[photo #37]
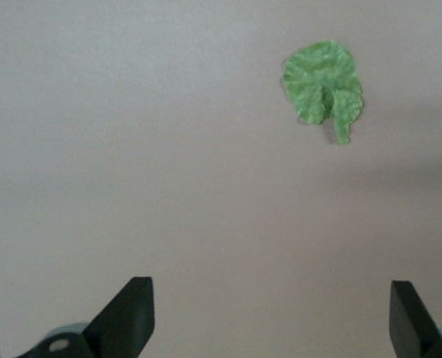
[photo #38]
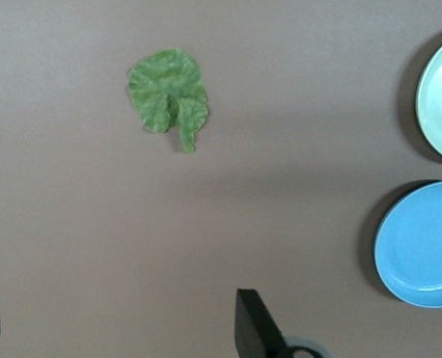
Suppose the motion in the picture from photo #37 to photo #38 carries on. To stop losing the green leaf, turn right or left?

Left.

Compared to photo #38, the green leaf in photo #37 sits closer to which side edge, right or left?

Right.

